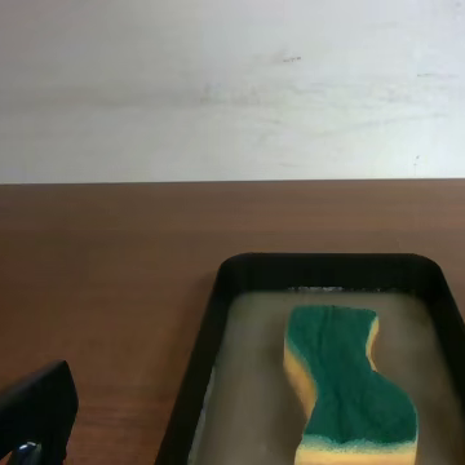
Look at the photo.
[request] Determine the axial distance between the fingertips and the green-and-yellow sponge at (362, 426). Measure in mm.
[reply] 92mm
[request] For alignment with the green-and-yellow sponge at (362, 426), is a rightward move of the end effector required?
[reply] Yes
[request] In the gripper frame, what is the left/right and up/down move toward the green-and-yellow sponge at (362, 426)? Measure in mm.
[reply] 45mm right; 129mm down
